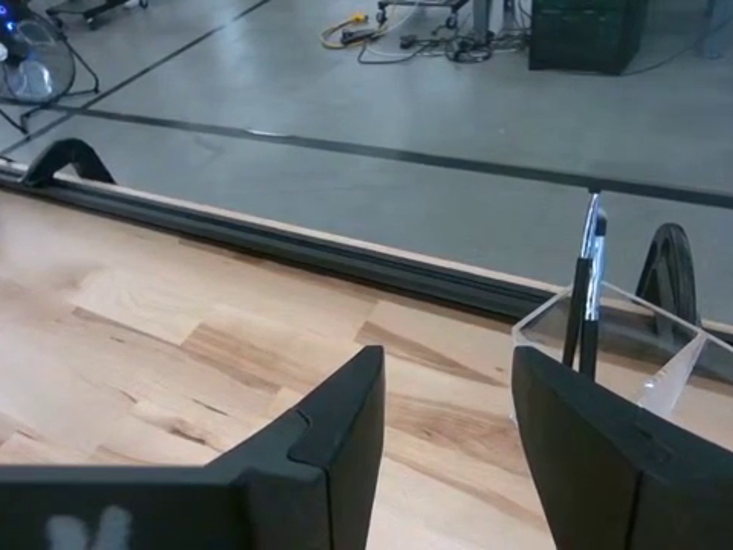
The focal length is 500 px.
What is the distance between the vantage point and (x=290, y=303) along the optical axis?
371mm

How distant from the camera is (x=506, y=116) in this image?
2.16 metres

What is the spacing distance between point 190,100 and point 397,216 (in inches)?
66.09

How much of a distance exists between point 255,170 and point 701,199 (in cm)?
170.8

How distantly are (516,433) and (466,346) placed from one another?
66mm

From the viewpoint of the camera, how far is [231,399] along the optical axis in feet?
1.05

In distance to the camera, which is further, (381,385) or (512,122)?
(512,122)

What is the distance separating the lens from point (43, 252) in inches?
18.58

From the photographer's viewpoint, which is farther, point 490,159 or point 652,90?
point 652,90

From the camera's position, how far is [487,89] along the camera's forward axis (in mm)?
2363

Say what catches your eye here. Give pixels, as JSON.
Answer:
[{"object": "clear box", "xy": [645, 352]}]

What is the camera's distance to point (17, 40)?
2863 mm

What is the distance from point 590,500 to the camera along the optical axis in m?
0.07

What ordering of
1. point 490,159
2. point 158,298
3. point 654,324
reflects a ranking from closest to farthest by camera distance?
point 654,324 < point 158,298 < point 490,159

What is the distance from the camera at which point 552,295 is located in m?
0.32

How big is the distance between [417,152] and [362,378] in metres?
2.06

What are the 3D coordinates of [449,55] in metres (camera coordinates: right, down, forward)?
(0.460, -1.204, 2.696)

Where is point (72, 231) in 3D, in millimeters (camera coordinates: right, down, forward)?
(-278, -41, 489)
